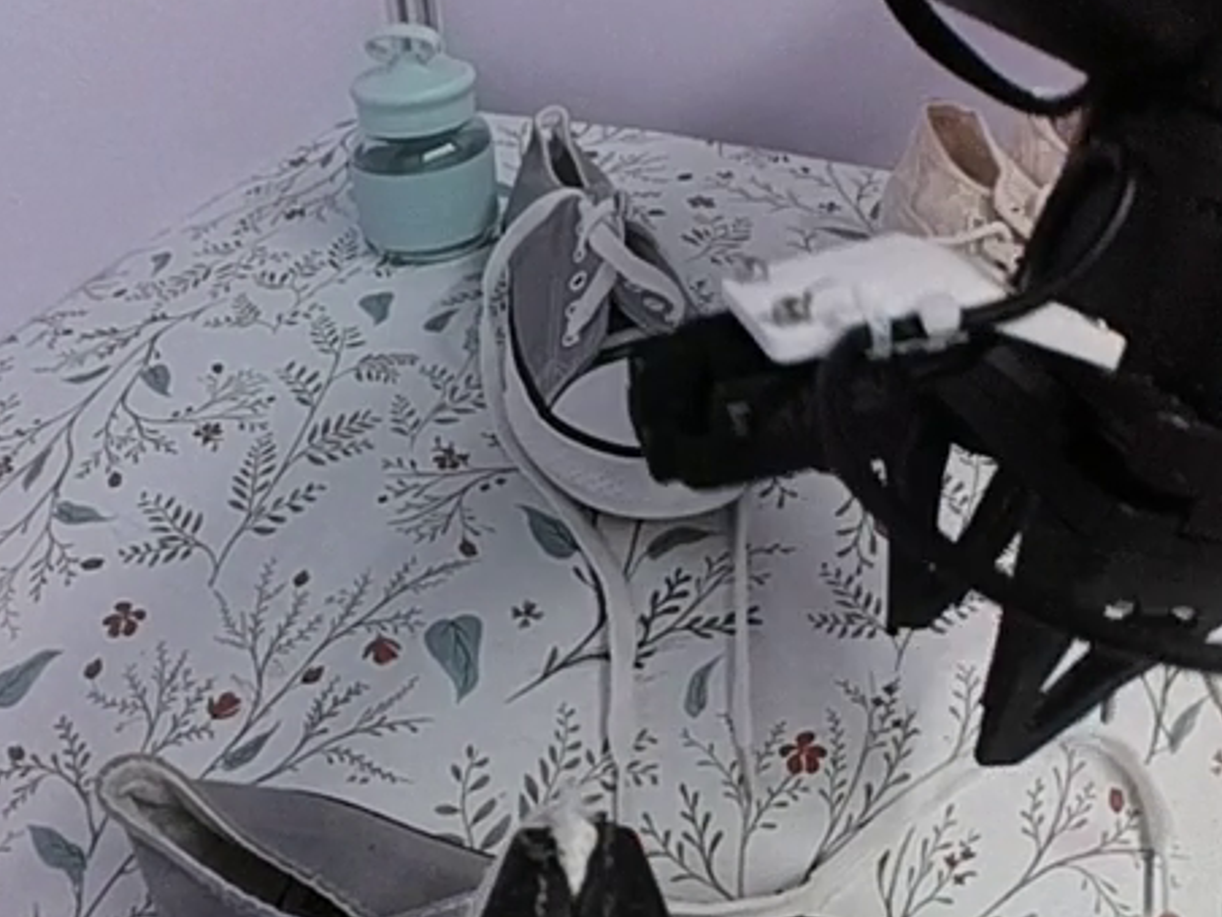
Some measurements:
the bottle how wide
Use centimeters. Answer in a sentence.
The true width of the bottle is 7.4 centimeters.
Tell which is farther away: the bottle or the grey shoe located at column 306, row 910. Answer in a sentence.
Comparing how far the bottle and the grey shoe located at column 306, row 910 are from the camera, the farther is the bottle.
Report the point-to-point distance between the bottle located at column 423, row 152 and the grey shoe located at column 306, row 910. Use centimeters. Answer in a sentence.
distance from the bottle located at column 423, row 152 to the grey shoe located at column 306, row 910 is roughly 38.0 centimeters
